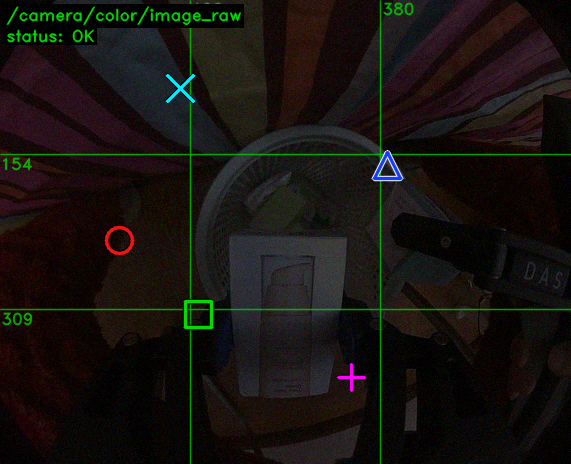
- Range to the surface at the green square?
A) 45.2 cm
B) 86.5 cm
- A
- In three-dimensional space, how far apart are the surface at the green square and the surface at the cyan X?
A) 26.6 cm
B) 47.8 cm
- B
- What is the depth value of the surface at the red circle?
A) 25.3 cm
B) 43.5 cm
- A
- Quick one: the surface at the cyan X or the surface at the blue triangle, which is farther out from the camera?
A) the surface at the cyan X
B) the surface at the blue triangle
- B
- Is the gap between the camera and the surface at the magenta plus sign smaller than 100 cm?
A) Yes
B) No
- A
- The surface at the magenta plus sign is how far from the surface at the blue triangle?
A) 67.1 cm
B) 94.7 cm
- A
